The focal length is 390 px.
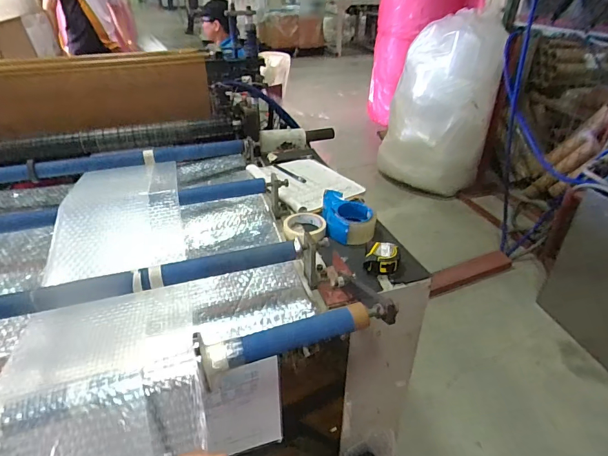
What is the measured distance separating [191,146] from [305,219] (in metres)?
0.417

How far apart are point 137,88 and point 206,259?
0.847 m

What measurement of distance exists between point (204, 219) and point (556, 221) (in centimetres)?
154.6

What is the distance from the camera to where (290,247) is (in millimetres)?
675

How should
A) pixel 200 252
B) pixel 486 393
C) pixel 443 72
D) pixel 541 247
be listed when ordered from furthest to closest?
pixel 443 72 → pixel 541 247 → pixel 486 393 → pixel 200 252

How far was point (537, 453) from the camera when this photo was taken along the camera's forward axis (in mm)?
1314

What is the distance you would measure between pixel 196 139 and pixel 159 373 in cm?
86.0

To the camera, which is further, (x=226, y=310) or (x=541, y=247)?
(x=541, y=247)

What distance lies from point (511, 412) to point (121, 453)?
144.2 centimetres

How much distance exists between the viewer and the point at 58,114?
121.3cm

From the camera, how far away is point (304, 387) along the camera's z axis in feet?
2.603

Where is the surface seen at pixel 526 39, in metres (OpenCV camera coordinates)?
(1.004, -0.852, 1.769)

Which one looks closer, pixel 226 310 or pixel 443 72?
pixel 226 310

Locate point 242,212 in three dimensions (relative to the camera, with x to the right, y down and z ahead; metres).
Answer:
(-0.149, -0.037, 0.948)

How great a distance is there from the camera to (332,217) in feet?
2.825

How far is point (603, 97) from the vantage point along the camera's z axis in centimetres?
198.4

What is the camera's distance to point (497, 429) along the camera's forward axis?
4.137ft

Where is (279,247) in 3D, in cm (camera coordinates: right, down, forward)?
(-4.3, 3.3, 67.4)

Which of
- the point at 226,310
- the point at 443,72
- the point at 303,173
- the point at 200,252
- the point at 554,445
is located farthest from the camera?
the point at 443,72

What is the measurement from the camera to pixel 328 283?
28.68 inches

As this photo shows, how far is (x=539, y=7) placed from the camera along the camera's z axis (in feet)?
6.156

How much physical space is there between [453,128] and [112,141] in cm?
184.5

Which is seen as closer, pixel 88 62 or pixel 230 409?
pixel 230 409
